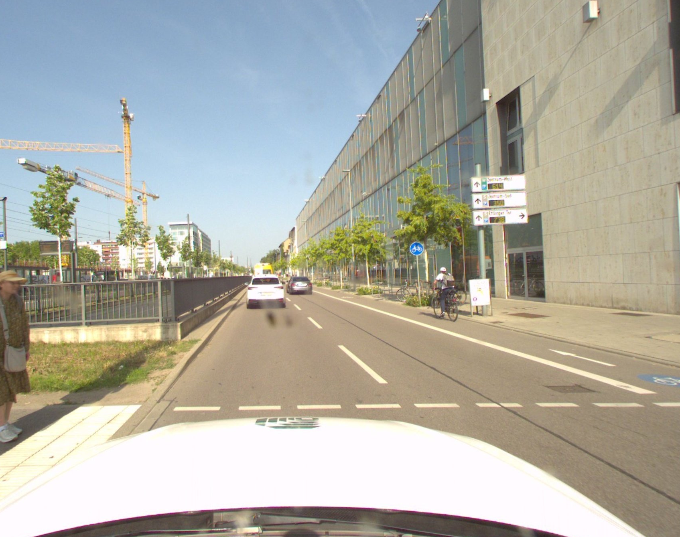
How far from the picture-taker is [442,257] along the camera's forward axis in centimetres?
2594

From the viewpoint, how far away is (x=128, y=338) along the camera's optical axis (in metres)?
8.17

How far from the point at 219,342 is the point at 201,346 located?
1.29 meters

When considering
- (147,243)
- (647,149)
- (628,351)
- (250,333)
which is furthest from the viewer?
(147,243)

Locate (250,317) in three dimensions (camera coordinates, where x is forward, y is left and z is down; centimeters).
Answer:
(1518, 367, 193)

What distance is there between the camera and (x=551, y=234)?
16.5 metres

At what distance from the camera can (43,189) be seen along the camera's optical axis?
15477mm

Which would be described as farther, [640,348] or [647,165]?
[647,165]

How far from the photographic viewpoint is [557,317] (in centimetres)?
1333

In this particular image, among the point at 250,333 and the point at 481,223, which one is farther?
the point at 481,223

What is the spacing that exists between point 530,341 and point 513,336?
82 cm

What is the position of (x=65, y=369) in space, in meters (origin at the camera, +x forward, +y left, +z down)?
(5.95, 4.66, 1.70)

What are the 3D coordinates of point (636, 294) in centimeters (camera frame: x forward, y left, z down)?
(1331, -874, 79)

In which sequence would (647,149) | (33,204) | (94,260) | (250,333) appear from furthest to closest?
(94,260)
(33,204)
(647,149)
(250,333)

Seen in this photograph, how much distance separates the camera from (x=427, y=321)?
46.0 feet

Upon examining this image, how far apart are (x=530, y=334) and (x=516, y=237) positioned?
29.0 ft

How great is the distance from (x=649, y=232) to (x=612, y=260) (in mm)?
1442

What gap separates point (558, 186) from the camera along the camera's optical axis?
1604cm

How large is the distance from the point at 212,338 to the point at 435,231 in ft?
40.7

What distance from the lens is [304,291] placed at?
29.0m

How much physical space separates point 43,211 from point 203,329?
11280 millimetres

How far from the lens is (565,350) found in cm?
892

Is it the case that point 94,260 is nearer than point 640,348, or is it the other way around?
point 640,348
